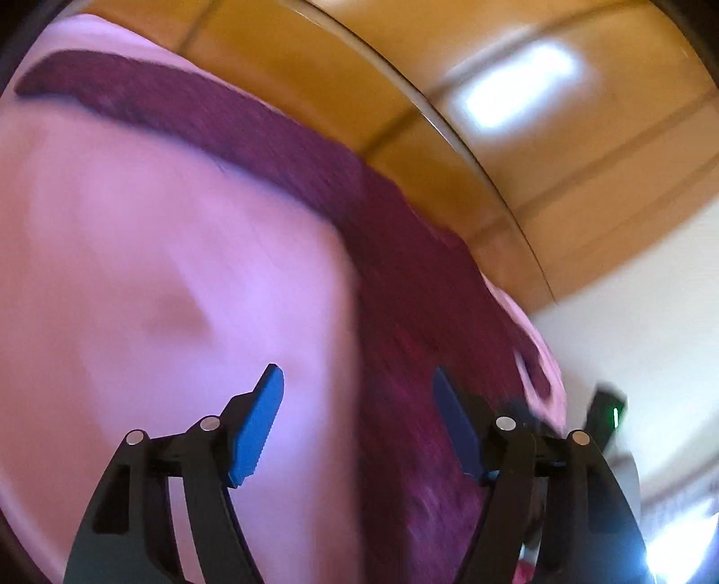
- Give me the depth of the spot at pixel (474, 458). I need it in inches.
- 2.6in
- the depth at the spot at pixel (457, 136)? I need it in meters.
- 0.452m
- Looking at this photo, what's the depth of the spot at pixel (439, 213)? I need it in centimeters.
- 60.6cm
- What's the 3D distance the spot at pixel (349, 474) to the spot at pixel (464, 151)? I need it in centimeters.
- 57.2cm
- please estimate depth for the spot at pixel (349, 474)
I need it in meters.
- 0.148m
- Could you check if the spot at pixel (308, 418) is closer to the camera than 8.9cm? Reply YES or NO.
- NO
